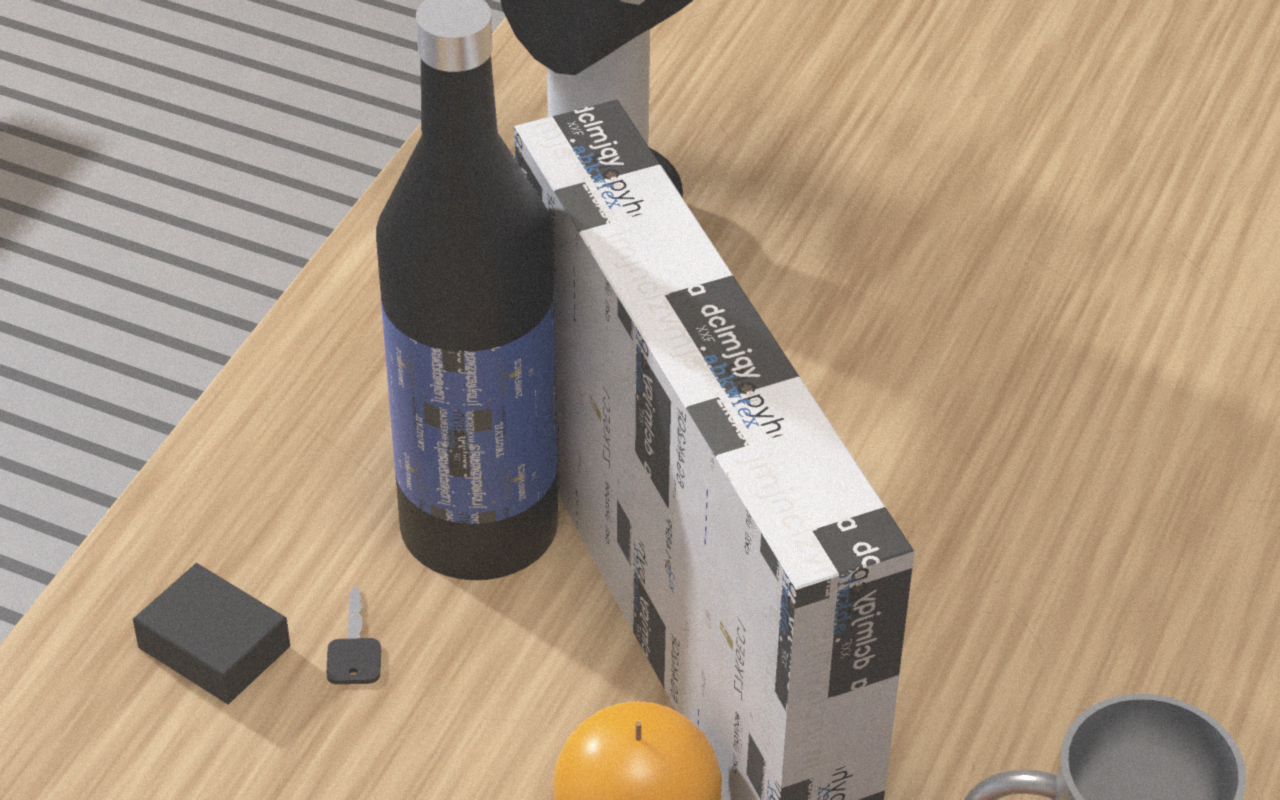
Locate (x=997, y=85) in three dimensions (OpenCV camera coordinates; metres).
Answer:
(0.202, -0.178, 1.524)

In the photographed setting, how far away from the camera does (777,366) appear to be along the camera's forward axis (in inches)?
42.72

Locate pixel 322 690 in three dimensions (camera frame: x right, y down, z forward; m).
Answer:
(-0.143, 0.131, 1.216)

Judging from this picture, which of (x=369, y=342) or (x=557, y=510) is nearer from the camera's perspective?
(x=557, y=510)

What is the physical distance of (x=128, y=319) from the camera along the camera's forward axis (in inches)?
102.37

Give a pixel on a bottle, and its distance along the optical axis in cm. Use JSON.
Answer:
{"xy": [468, 321], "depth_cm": 114.3}

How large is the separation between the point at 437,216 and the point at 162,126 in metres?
1.75

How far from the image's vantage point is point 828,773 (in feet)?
3.60

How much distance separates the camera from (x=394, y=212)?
113.6 cm

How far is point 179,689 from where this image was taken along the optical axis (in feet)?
3.99

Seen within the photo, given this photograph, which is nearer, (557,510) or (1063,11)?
(557,510)

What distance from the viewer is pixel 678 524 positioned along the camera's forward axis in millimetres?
1123

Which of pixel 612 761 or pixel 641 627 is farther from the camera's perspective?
pixel 641 627

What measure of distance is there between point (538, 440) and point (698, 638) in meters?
0.13

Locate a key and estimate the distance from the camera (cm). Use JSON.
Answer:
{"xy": [354, 651], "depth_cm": 122.8}

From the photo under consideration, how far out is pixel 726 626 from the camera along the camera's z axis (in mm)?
1100

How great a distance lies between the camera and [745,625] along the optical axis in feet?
3.53

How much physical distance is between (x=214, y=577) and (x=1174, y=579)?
44.7cm

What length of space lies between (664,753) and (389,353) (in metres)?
0.22
